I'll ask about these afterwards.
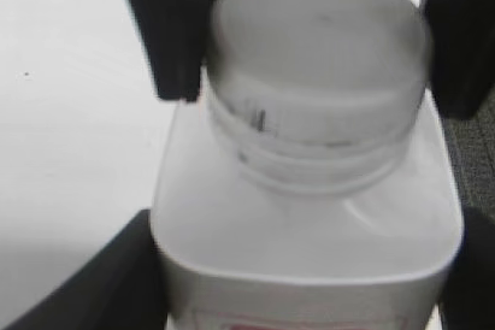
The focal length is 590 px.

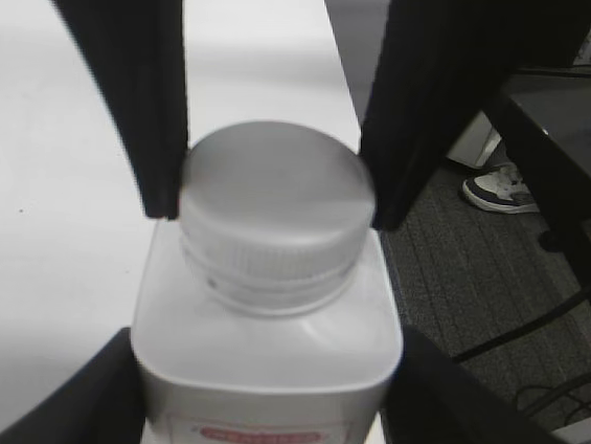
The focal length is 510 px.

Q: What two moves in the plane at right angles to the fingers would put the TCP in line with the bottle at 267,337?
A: Left by 1 mm, up by 19 mm
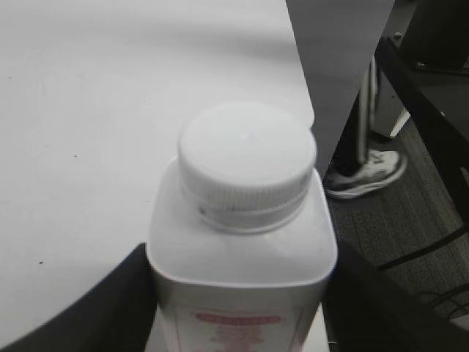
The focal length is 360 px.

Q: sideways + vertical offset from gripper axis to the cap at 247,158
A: Right by 1 mm, up by 44 mm
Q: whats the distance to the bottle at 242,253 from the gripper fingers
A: 24 mm
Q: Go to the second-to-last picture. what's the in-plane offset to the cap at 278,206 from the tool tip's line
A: Right by 1 mm, up by 44 mm
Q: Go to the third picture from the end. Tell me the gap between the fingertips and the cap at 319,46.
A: 48 mm
